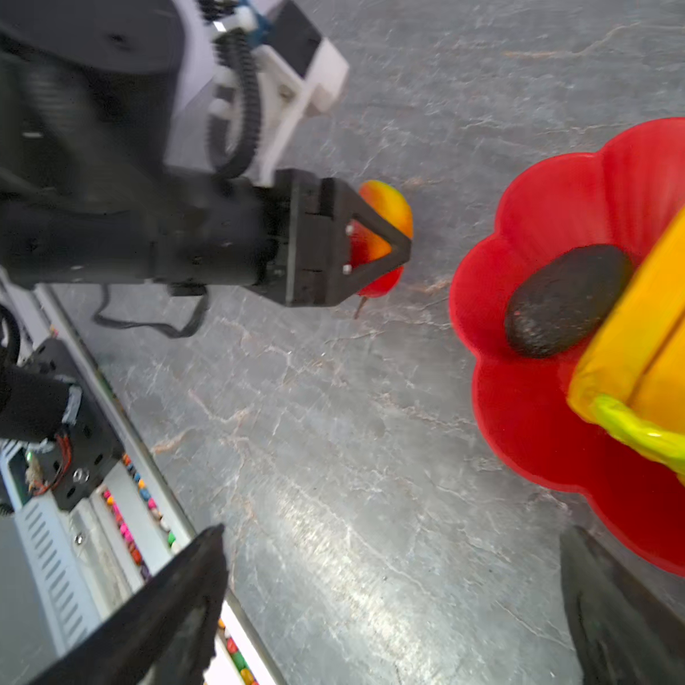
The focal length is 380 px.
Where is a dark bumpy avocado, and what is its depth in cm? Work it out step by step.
Position in the image: (563, 301)
Opposite edges: (509, 342), (627, 256)
Span in the image = √((627 − 509)² + (342 − 256)²) = 146 px
Real span ≈ 9.1 cm
Depth = focal length × real span ÷ span in the image = 380 × 9.1 ÷ 146 = 23.7 cm
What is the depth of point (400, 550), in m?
0.26
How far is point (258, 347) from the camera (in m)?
0.36
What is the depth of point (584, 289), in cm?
23.5
